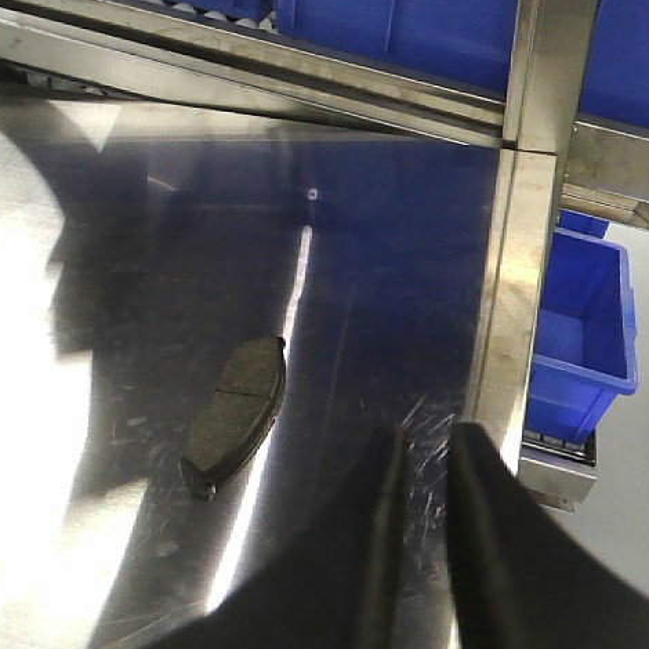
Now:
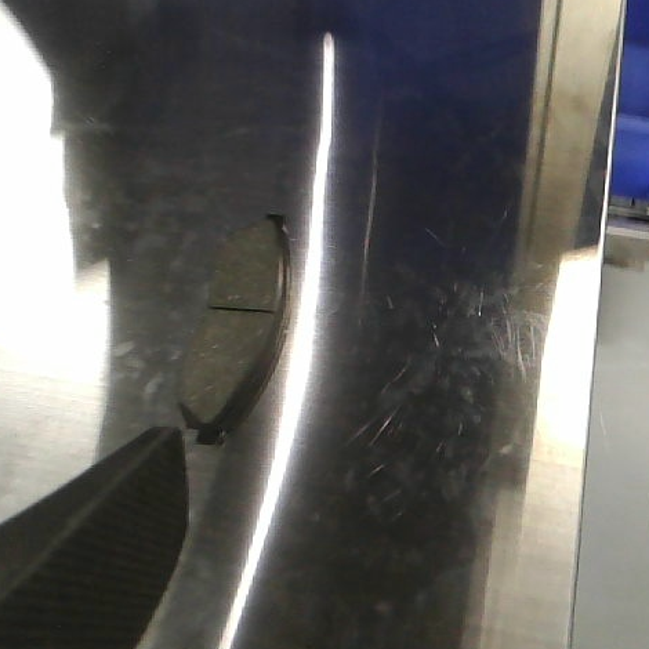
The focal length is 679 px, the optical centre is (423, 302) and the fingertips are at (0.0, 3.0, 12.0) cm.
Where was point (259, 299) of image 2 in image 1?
[258, 387]
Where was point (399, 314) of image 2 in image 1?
[368, 411]
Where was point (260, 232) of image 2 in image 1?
[265, 343]
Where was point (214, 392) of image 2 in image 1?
[213, 449]
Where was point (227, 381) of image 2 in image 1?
[225, 442]
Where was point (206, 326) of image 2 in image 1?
[213, 403]
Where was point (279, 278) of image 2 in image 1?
[276, 375]
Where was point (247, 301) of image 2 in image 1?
[249, 388]
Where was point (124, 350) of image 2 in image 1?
[137, 422]
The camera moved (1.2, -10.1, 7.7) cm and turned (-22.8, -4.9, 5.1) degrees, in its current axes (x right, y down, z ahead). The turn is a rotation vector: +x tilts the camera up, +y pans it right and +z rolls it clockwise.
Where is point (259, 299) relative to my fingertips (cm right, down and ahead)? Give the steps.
Same point in image 1: (258, 387)
Lens distortion: small
With the camera's turn undone = (258, 387) rotated by (22.8, 4.9, -5.1) degrees = (312, 125)
Parallax in y = 125 − 299 = -174 px
Pixels from centre = 125 − 302 = -177 px
Depth = (focal length × move down − pixels from centre × move ahead) / parallax = (679 × (-10.1) − (-177) × 7.7) / (-174) = (-6857.9 − (-1362.9)) / (-174) = -5495 / (-174) = 31.6 cm
Right of the camera = (x − centre x) × depth / focal length = (259 − 423) × 31.6 / 679 = -7.6 cm
Down from the camera = (y − centre y) × depth / focal length = (299 − 302) × 31.6 / 679 = -0.1 cm
Offset = (right, down, depth) − fingertips = (-7.6, -0.1, 31.6) − (0.0, 3.0, 12.0) = (-7.6, -3.1, 19.6) cm
Would closing now pinch that exact spot? no
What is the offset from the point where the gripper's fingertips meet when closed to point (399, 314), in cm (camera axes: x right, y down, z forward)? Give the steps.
Same point in image 1: (368, 411)
Lens distortion: small
With the camera's turn undone = (368, 411) rotated by (22.8, 4.9, -5.1) degrees = (424, 139)
Parallax in y = 139 − 314 = -175 px
Pixels from centre = 139 − 302 = -163 px
Depth = (focal length × move down − pixels from centre × move ahead) / parallax = (679 × (-10.1) − (-163) × 7.7) / (-175) = (-6857.9 − (-1255.1)) / (-175) = -5602.8 / (-175) = 32.0 cm
Right of the camera = (x − centre x) × depth / focal length = (399 − 423) × 32.0 / 679 = -1.1 cm
Down from the camera = (y − centre y) × depth / focal length = (314 − 302) × 32.0 / 679 = 0.6 cm
Offset = (right, down, depth) − fingertips = (-1.1, 0.6, 32.0) − (0.0, 3.0, 12.0) = (-1.1, -2.4, 20.0) cm
Would closing now pinch that exact spot? no
